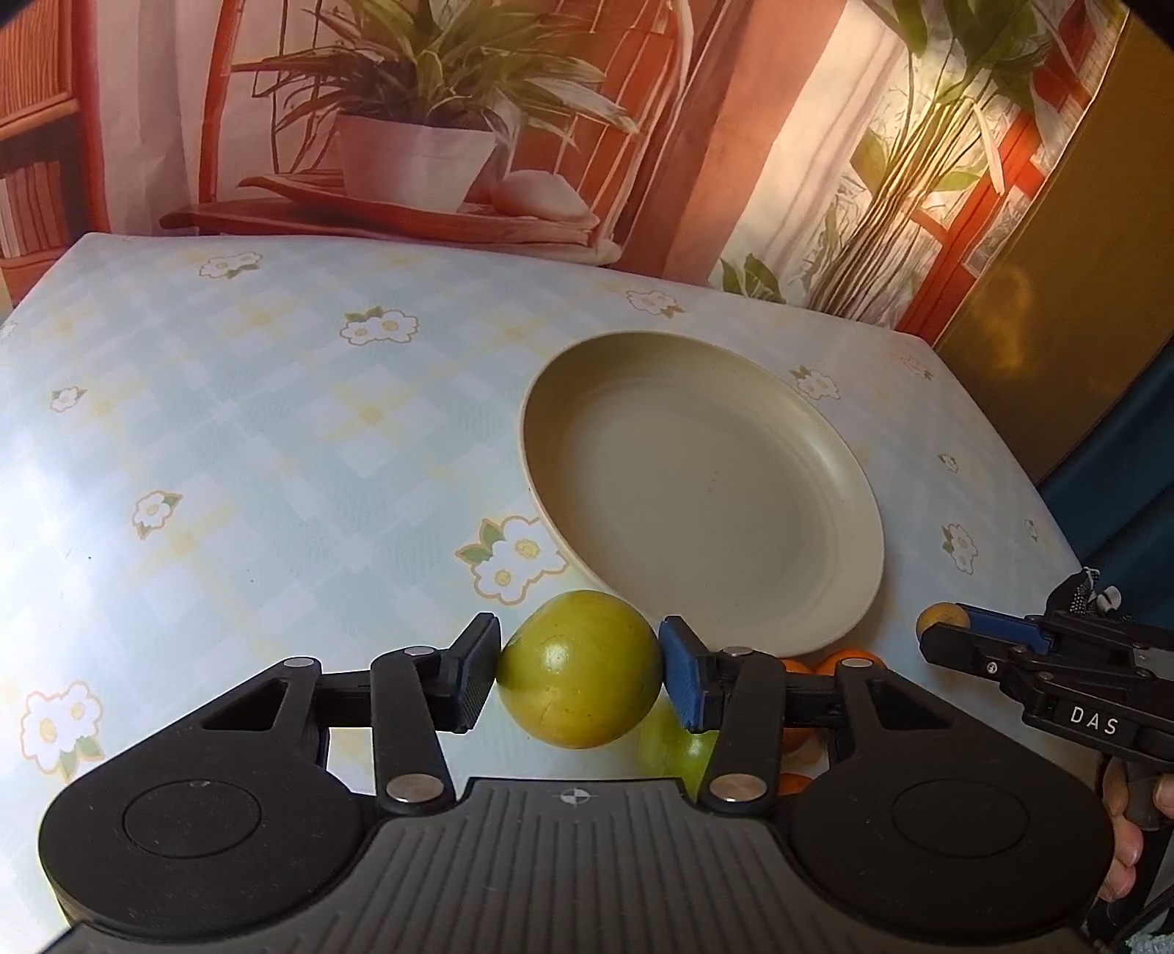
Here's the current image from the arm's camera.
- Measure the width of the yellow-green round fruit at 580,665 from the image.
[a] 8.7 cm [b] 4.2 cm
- b
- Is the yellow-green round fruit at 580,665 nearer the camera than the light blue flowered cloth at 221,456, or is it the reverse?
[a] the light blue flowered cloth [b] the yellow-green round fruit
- b
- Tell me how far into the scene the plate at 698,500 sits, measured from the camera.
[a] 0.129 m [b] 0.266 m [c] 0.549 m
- b
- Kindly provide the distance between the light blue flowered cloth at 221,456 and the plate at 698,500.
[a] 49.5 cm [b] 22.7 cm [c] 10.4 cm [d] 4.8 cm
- b
